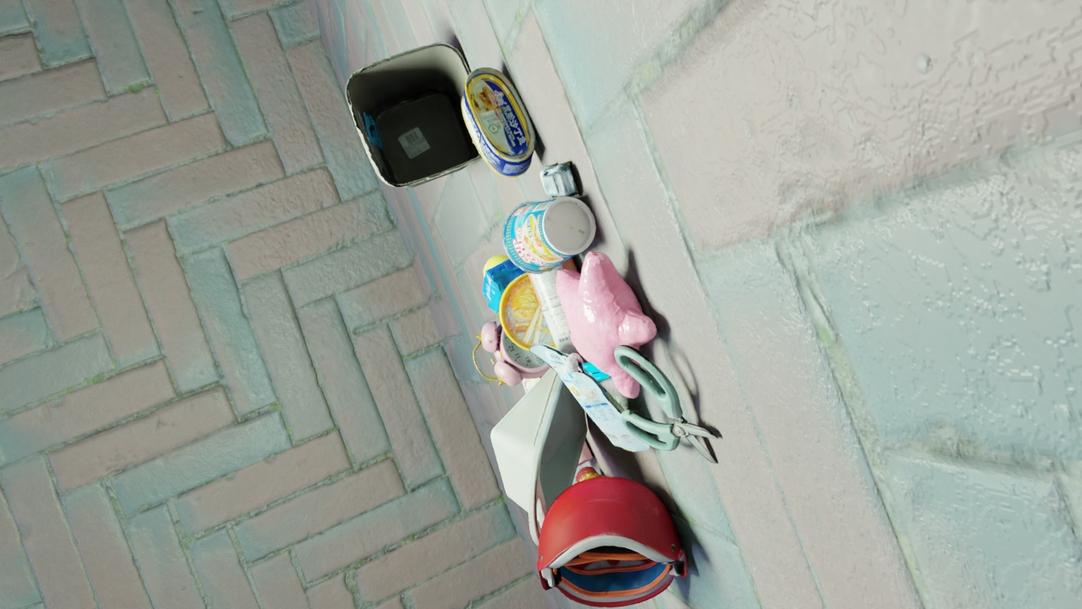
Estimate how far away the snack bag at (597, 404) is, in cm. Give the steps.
Edge pixels: (545, 345), (639, 451)
Physical span across the line of sight ≈ 19.0 cm
Span in pixels = sqrt((639 - 545)^2 + (451 - 345)^2) = 142 px
Focal length ≈ 780 px
Depth = focal length * physical span / span in pixels = 780 * 19.0 / 142 = 104.4 cm
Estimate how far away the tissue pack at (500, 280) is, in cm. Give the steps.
Edge pixels: (517, 266), (489, 308)
Physical span across the line of sight ≈ 8.4 cm
Span in pixels = sqrt((517 - 489)^2 + (308 - 266)^2) = 50 px
Depth = focal length * physical span / span in pixels = 780 * 8.4 / 50 = 131.0 cm
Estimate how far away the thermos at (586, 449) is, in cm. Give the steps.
Edge pixels: (533, 378), (590, 465)
Physical span across the line of sight ≈ 19.3 cm
Span in pixels = sqrt((590 - 533)^2 + (465 - 378)^2) = 104 px
Depth = focal length * physical span / span in pixels = 780 * 19.3 / 104 = 144.8 cm
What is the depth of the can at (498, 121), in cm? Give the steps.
Edge pixels: (475, 69), (520, 174)
Physical span across the line of sight ≈ 15.4 cm
Span in pixels = sqrt((520 - 475)^2 + (174 - 69)^2) = 114 px
Depth = focal length * physical span / span in pixels = 780 * 15.4 / 114 = 105.4 cm
